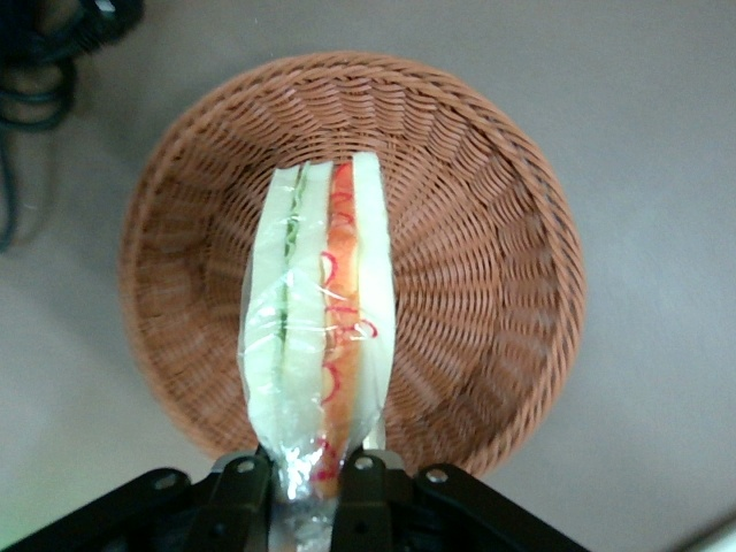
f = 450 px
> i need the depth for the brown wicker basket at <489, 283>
30.6cm
